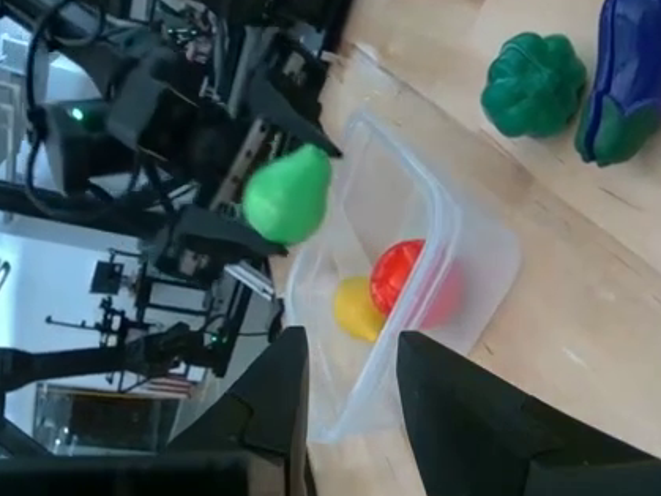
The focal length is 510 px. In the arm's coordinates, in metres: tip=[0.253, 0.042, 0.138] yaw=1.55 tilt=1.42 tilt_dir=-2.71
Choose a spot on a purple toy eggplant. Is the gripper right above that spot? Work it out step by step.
Purple toy eggplant: pixel (652, 32)
Where the gripper would land: right of the picture
Error right in the picture ≈ 0.050 m (as if seen from straight overhead; perspective puts the point's pixel left of the landing spot)
Error up in the picture ≈ 0.131 m
Picture right, in the arm's axes = (cos(yaw), sin(yaw)) = (cos(1.55), sin(1.55)) = (0.021, 1.000)
Picture up, in the arm's axes = (-sin(yaw), cos(yaw)) = (-1.000, 0.021)
Move = error right × picture right + error up × picture up = 0.050 × (0.021, 1.000) + 0.131 × (-1.000, 0.021) = (-0.130, 0.053) m
New position = tip + move = (0.253, 0.042) + (-0.130, 0.053) = (0.123, 0.095) m
Distance to move = √((-0.130)² + 0.053²) = 0.140 m
Lined up (within 0.02 m)? 0.140 ≥ 0.02, so no
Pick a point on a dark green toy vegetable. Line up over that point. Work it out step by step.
Dark green toy vegetable: pixel (537, 78)
Where the gripper would land: right of the picture
Error right in the picture ≈ 0.010 m (as if seen from straight overhead; perspective puts the point's pixel left of the landing spot)
Error up in the picture ≈ 0.163 m
Picture right, in the arm's axes = (cos(yaw), sin(yaw)) = (cos(1.55), sin(1.55)) = (0.021, 1.000)
Picture up, in the arm's axes = (-sin(yaw), cos(yaw)) = (-1.000, 0.021)
Move = error right × picture right + error up × picture up = 0.010 × (0.021, 1.000) + 0.163 × (-1.000, 0.021) = (-0.163, 0.013) m
New position = tip + move = (0.253, 0.042) + (-0.163, 0.013) = (0.090, 0.055) m
Distance to move = √((-0.163)² + 0.013²) = 0.164 m
Lined up to begin with (within 0.02 m)? 0.164 ≥ 0.02, so no
